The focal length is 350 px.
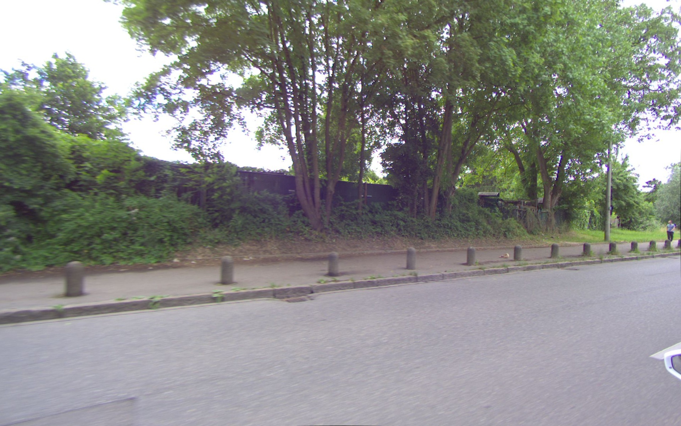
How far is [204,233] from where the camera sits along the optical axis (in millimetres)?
10456

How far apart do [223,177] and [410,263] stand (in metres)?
6.75

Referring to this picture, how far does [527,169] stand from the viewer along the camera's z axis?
25.2 m

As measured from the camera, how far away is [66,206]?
28.6 ft

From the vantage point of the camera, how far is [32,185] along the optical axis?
8.07 metres

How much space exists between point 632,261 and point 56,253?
1887 cm

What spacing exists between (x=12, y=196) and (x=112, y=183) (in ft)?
7.38

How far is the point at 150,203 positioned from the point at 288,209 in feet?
15.7

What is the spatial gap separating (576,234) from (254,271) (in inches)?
992

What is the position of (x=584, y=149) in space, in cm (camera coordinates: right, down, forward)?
(1359, -357, 1965)

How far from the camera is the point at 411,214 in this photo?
1584 cm

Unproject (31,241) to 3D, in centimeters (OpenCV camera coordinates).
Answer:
(-742, 58, 831)

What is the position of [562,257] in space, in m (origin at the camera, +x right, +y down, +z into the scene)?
(8.03, 1.49, 12.80)

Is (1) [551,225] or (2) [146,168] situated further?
(1) [551,225]

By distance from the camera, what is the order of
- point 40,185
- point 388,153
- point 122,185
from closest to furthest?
point 40,185 → point 122,185 → point 388,153

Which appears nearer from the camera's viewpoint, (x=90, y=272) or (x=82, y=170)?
(x=90, y=272)

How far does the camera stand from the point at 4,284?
611cm

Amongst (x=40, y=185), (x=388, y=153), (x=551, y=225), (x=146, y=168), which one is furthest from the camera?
(x=551, y=225)

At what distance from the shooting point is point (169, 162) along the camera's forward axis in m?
11.2

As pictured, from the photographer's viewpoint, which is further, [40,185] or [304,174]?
[304,174]

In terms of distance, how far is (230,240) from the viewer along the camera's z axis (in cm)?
1073

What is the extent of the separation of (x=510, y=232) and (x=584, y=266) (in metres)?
7.31

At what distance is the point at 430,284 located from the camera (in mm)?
8110
